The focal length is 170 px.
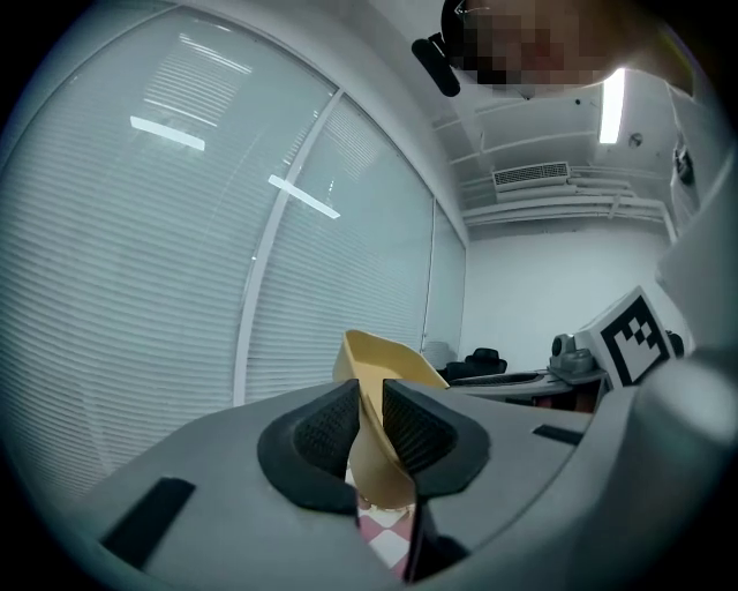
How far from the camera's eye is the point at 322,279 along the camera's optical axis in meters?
0.615

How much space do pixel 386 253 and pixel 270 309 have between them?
24.12 inches

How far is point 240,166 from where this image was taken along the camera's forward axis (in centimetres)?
37.4

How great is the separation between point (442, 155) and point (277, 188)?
2.002 meters

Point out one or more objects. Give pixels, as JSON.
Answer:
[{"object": "thin yellow wall", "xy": [386, 357]}]

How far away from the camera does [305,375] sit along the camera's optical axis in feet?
1.858

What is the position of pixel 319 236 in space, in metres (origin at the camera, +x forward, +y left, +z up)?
(0.600, 0.178, 0.213)

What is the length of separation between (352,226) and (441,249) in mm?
994

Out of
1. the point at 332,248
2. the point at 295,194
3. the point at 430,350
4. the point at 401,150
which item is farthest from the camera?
the point at 430,350

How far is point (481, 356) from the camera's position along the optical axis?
1787mm

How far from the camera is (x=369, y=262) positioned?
78.9cm

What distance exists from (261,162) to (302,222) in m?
0.242

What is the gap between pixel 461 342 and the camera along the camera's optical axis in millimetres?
1932

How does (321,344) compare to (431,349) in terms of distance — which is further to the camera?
(431,349)

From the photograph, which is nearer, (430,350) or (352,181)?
(352,181)

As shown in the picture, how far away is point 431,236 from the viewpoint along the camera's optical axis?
1274 millimetres

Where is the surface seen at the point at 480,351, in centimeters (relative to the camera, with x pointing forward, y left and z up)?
(181.0, -131.8, -67.4)

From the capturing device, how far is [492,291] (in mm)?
1888
